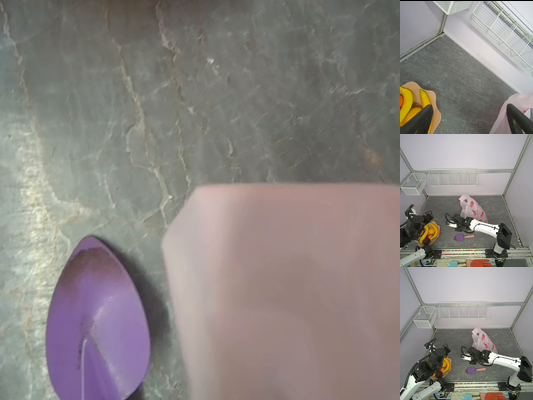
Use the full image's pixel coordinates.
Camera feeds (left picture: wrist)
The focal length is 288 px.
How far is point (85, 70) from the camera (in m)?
0.215
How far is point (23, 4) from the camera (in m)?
0.206
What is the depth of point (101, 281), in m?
0.197
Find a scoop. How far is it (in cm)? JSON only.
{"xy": [96, 332], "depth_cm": 19.1}
